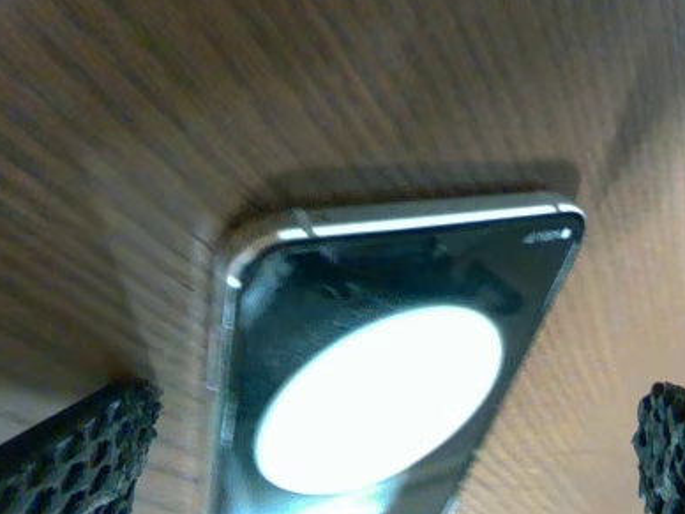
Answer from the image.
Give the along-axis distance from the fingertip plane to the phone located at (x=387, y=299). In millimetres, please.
13 millimetres
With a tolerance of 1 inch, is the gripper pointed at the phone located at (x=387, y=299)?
yes
